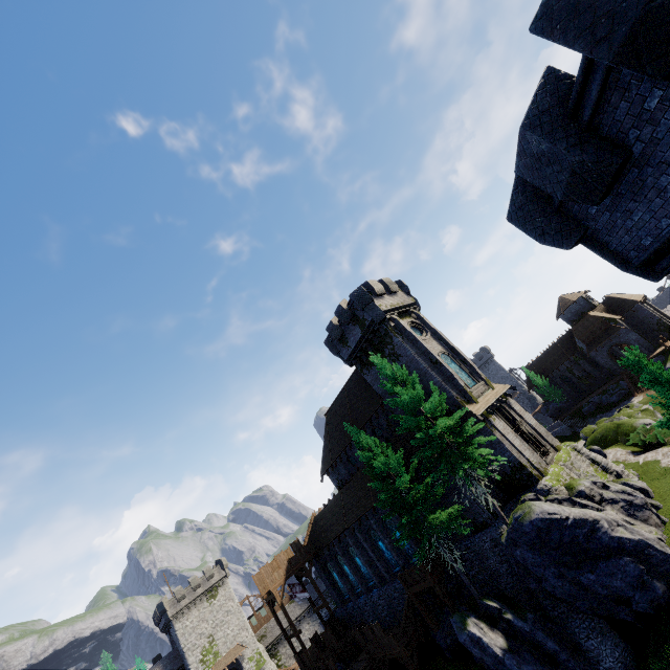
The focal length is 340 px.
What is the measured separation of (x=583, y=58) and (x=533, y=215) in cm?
417

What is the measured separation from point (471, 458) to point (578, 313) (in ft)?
155

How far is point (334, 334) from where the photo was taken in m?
32.4

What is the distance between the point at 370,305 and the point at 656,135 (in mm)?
24609

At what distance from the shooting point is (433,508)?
2584 centimetres

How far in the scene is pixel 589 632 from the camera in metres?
18.1

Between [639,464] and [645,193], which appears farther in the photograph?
[639,464]

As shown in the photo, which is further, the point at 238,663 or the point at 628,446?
the point at 238,663

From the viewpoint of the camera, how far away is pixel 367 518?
3081 centimetres

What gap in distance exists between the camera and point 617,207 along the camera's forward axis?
6695 millimetres

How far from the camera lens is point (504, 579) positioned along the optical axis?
21984 millimetres

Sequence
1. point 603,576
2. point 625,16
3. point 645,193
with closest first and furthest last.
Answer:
point 625,16 < point 645,193 < point 603,576

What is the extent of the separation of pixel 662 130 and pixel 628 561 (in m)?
21.1

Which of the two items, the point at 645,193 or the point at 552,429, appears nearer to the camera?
the point at 645,193

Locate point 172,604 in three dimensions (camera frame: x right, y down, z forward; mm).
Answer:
(-26529, 43931, 54594)

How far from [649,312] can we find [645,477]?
1372 inches

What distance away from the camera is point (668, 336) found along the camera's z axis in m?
47.3

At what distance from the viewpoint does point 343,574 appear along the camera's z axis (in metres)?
36.3

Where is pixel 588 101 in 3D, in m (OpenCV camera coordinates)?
(4.02, -3.70, 5.30)

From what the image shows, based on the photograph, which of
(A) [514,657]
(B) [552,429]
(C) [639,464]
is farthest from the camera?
(B) [552,429]

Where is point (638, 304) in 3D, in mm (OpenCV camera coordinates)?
(44217, -4506, 48875)

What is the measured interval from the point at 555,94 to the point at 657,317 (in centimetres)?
5913

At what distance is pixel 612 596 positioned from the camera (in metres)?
16.7
